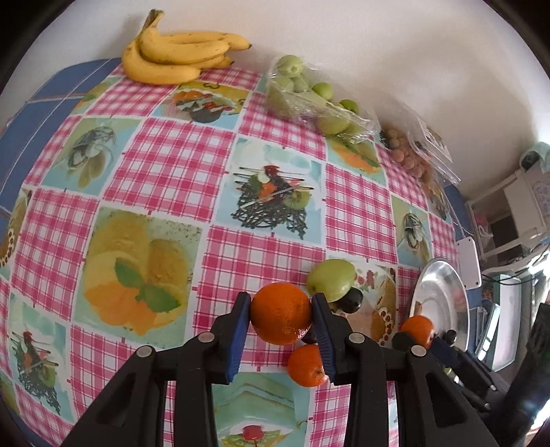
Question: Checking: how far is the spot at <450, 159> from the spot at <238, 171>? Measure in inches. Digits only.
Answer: 17.5

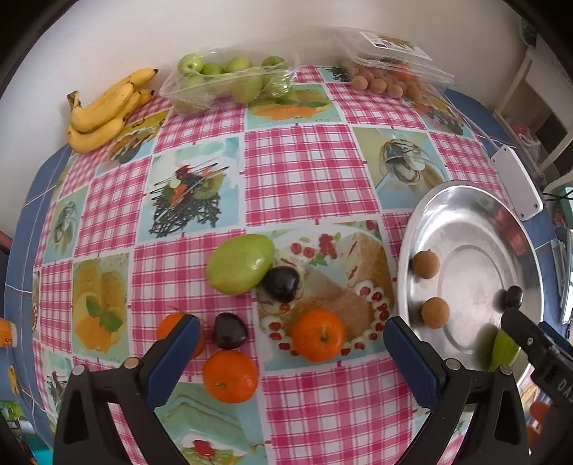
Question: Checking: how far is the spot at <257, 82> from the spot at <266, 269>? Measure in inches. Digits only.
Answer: 9.1

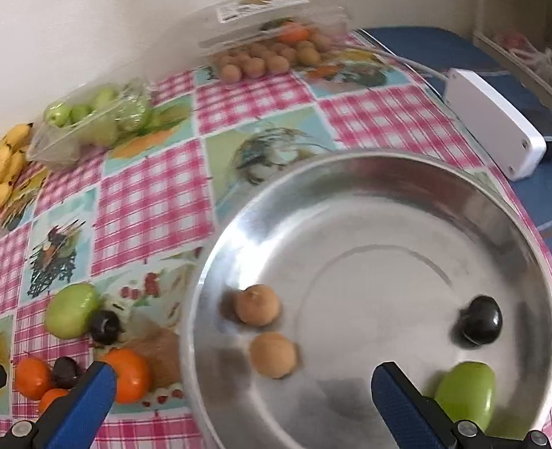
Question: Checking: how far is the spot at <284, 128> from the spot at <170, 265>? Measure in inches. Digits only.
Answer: 6.5

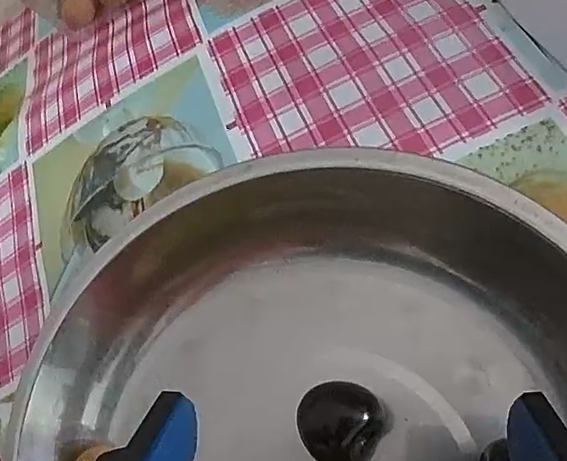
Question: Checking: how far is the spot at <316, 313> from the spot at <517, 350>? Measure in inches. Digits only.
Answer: 2.8

